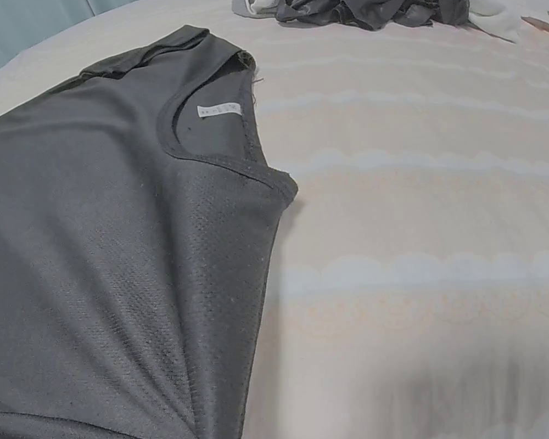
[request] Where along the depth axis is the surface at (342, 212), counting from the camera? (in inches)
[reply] approximately 5.9 inches
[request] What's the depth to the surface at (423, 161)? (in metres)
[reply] approximately 0.176 metres
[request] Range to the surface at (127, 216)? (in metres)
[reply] approximately 0.149 metres
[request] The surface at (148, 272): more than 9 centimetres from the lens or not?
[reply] yes
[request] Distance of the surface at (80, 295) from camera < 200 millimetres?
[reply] yes
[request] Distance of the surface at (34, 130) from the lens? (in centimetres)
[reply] approximately 24.1 centimetres
